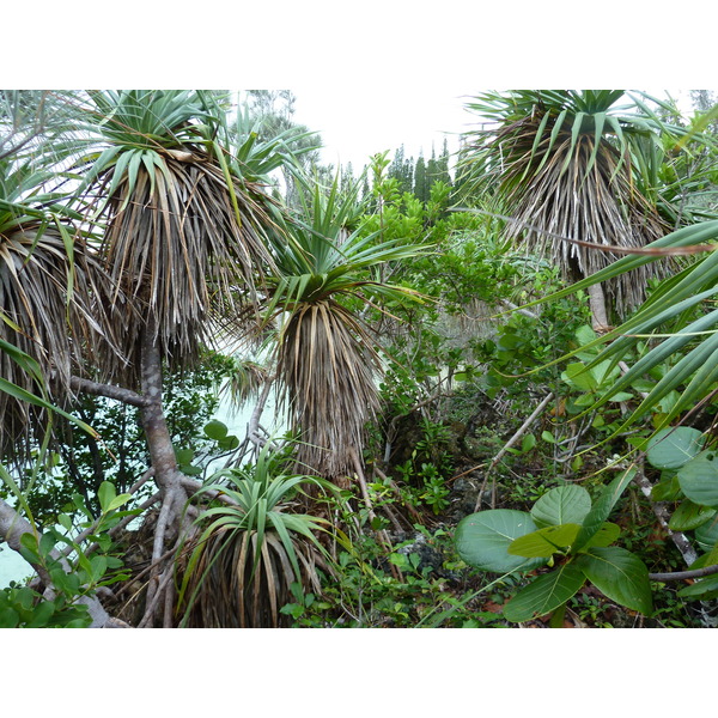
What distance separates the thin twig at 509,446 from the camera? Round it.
about 3.9 m

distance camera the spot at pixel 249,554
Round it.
about 3.6 m

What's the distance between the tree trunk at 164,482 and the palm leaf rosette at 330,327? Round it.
about 1.2 m

